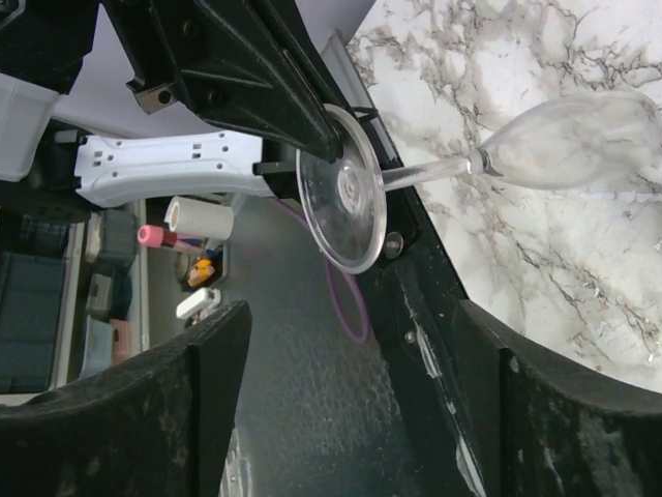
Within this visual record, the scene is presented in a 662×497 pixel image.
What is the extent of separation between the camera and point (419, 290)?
452mm

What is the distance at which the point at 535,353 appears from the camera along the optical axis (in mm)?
91

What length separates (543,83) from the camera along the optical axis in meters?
0.370

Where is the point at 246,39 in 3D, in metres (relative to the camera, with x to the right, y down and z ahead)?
(-0.031, -0.077, 0.169)

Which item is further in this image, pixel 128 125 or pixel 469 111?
pixel 128 125

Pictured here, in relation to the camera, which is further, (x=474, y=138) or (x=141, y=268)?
(x=141, y=268)

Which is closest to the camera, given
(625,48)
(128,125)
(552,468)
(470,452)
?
(552,468)

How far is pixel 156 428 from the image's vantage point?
3.16 inches

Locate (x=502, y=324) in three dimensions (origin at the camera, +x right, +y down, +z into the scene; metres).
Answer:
(0.043, 0.019, 0.110)

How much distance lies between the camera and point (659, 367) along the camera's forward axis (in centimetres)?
26.7

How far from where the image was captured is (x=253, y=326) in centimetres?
75.2

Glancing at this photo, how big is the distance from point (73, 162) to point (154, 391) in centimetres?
47.0

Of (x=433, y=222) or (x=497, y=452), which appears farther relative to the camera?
(x=433, y=222)

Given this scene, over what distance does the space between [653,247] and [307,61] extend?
0.846 feet

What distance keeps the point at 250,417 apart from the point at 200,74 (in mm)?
621

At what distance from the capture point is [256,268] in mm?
783

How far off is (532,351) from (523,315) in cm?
28.6

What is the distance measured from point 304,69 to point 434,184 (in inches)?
12.17

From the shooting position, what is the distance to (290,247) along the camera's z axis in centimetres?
69.2

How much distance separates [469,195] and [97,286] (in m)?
2.180

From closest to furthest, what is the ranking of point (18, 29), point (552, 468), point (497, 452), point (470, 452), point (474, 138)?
point (552, 468) < point (497, 452) < point (18, 29) < point (470, 452) < point (474, 138)

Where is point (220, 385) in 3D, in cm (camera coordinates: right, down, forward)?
(-2.7, 3.4, 11.3)

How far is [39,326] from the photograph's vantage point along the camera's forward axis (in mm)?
1883
